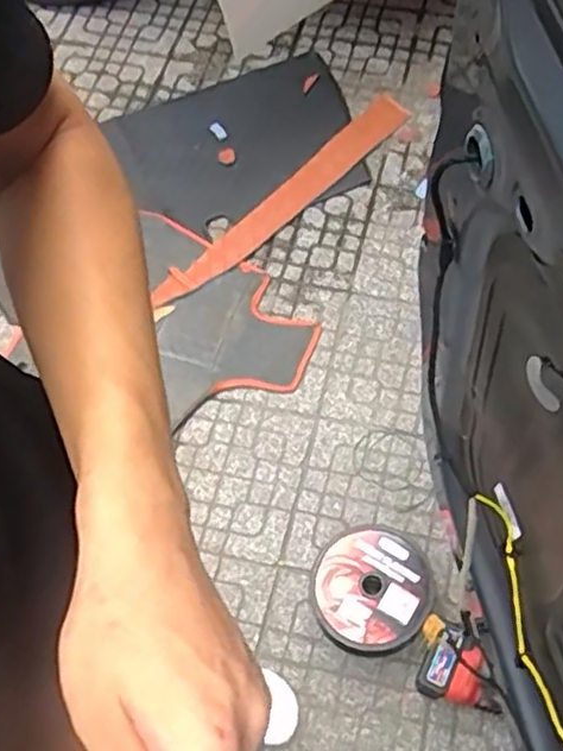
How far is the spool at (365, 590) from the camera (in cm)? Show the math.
Edges: (374, 525), (374, 655)
Physical size: about 22.5 cm
Size in pixels = 655 - 525 = 130 px
Focal length: about 770 px
Distance from the camera = focal length * physical size / size in pixels = 770 * 22.5 / 130 = 133.3 cm
